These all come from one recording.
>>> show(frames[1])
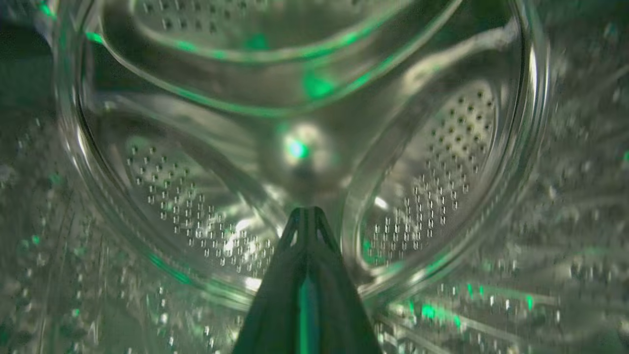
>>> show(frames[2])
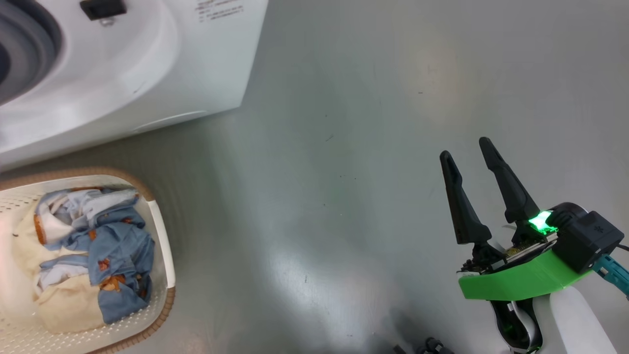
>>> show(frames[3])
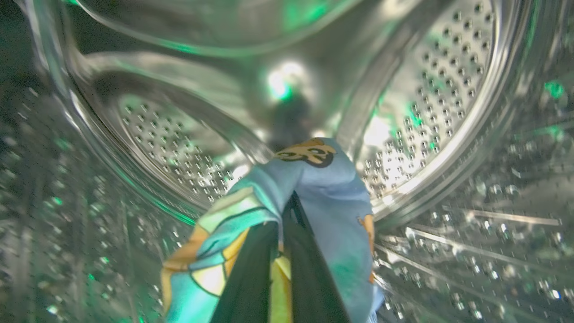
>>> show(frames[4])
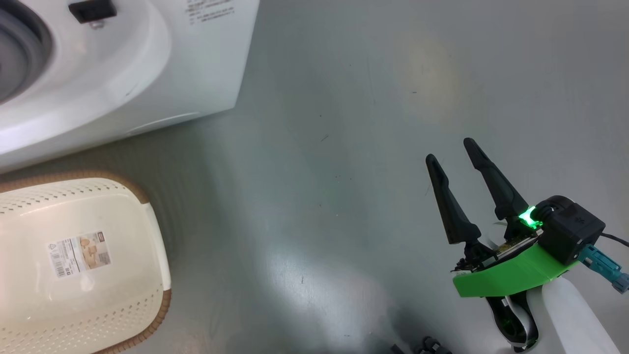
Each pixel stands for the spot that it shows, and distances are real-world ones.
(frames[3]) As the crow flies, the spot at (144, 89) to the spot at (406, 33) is 0.302 meters.
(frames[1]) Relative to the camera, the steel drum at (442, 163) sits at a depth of 0.294 meters.
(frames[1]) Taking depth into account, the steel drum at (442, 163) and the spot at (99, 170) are 0.403 meters apart.
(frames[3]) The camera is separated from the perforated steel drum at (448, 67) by 0.240 meters.
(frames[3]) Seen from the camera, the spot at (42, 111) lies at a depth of 0.219 meters.
